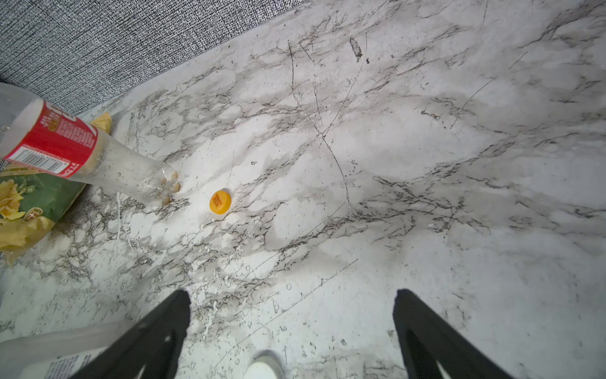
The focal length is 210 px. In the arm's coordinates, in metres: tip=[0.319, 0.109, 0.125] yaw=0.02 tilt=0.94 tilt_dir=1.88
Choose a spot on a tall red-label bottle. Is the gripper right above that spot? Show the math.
Tall red-label bottle: at (65, 148)
Spot straight below the gripper: (342, 296)
Gap right in the picture ≈ -0.236 m
Gap up in the picture ≈ 0.120 m
Picture right, in the arm's axes = (cos(yaw), sin(yaw)) = (cos(0.02), sin(0.02)) = (1.000, 0.020)
Picture up, in the arm's axes = (-sin(yaw), cos(yaw)) = (-0.020, 1.000)
Move = gap right * picture right + gap up * picture up = -0.236 * (1.000, 0.020) + 0.120 * (-0.020, 1.000) = (-0.238, 0.115) m
Target = tip + move = (0.319, 0.109) + (-0.238, 0.115) = (0.081, 0.224) m
Distance to move = sqrt((-0.238)^2 + 0.115^2) = 0.264 m
Lined up (within 0.02 m)? 0.264 >= 0.02, so no
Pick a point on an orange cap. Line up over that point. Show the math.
Orange cap: at (219, 202)
Spot straight below the gripper: (342, 296)
Gap right in the picture ≈ -0.150 m
Gap up in the picture ≈ 0.100 m
Picture right, in the arm's axes = (cos(yaw), sin(yaw)) = (cos(0.02), sin(0.02)) = (1.000, 0.020)
Picture up, in the arm's axes = (-sin(yaw), cos(yaw)) = (-0.020, 1.000)
Move = gap right * picture right + gap up * picture up = -0.150 * (1.000, 0.020) + 0.100 * (-0.020, 1.000) = (-0.152, 0.097) m
Target = tip + move = (0.319, 0.109) + (-0.152, 0.097) = (0.167, 0.206) m
Distance to move = sqrt((-0.152)^2 + 0.097^2) = 0.180 m
Already lined up (within 0.02 m)? 0.180 >= 0.02, so no
